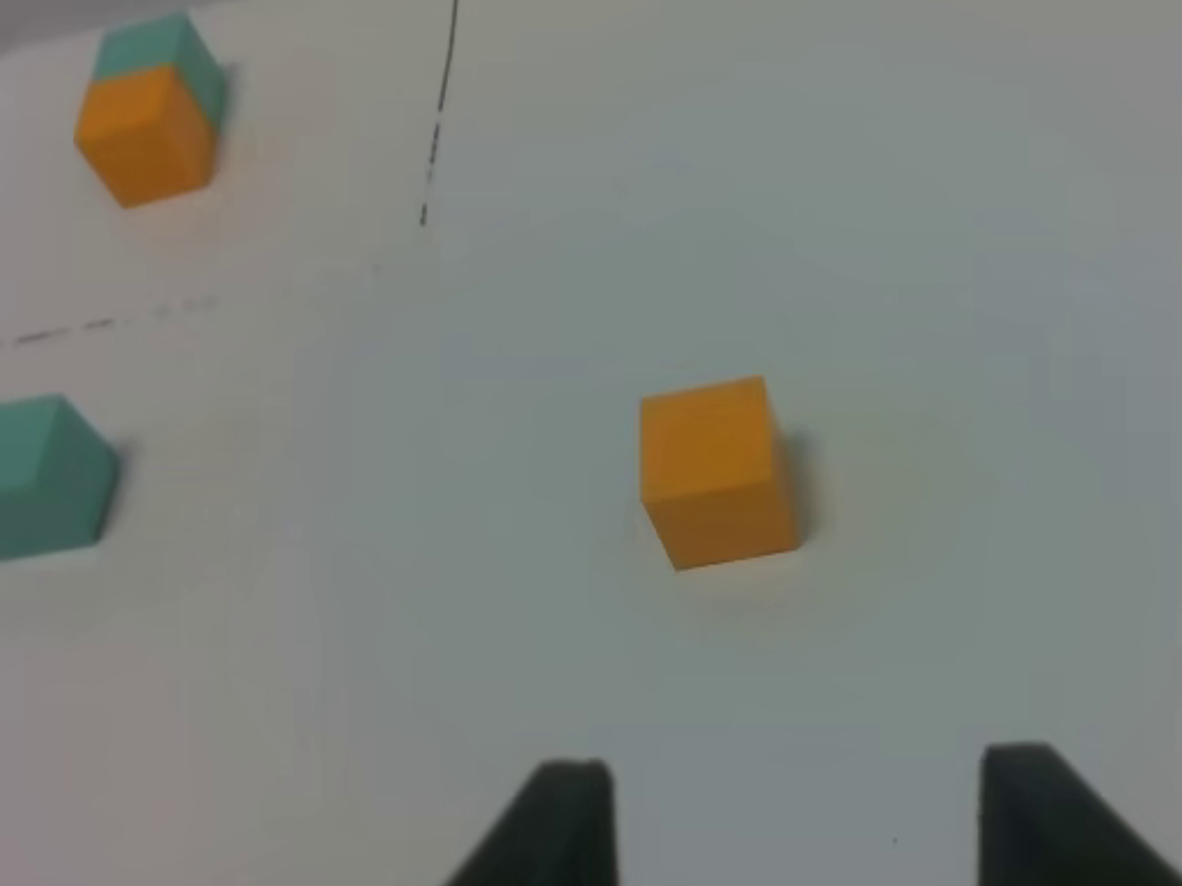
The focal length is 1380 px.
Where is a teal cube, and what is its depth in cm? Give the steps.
Position in the image: (47, 473)
Opposite edges: (60, 395), (60, 549)
Apparent size = 549 − 395 = 154 px
Physical size ≈ 5.5 cm
Distance from the camera = focal length × physical size ÷ apparent size = 1380 × 5.5 ÷ 154 = 49.3 cm
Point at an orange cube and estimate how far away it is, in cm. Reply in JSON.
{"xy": [717, 473], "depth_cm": 40.9}
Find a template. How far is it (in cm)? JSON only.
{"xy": [152, 109], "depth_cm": 59.8}
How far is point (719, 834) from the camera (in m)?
0.383
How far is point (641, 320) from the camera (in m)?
0.509
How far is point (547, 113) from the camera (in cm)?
59.7
